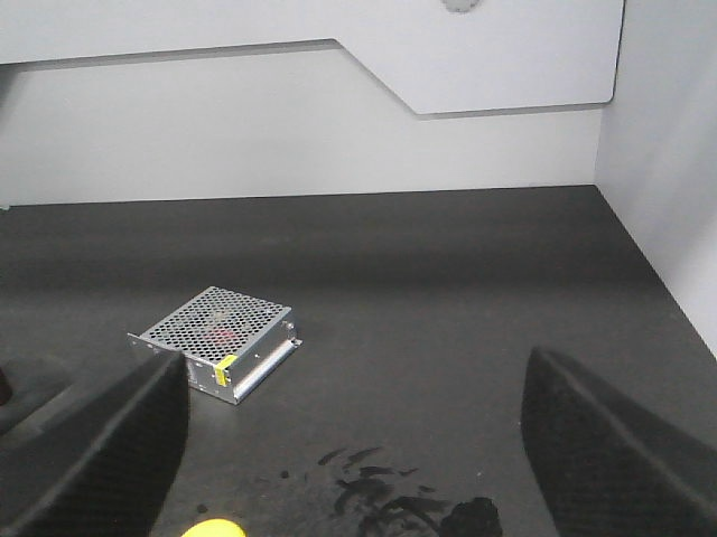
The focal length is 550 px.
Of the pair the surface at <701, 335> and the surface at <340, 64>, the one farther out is the surface at <340, 64>.
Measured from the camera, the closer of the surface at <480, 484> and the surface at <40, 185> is the surface at <480, 484>.
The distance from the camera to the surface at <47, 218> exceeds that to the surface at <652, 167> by 29.4 cm.
